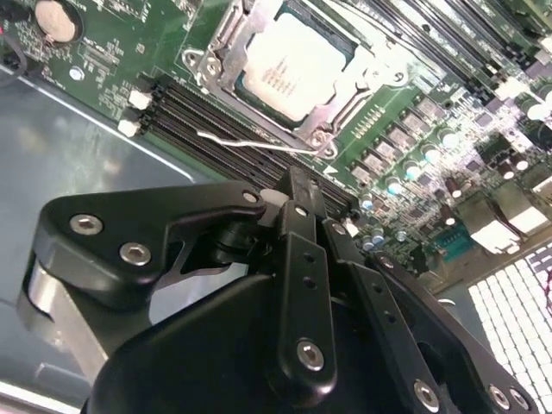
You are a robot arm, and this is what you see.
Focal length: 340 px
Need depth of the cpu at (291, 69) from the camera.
17.4 cm
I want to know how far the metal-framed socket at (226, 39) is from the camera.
17.0 cm
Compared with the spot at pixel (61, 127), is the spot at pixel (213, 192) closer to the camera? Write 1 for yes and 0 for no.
1
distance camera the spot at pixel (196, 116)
20.3 cm
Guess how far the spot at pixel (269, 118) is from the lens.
19.6 cm
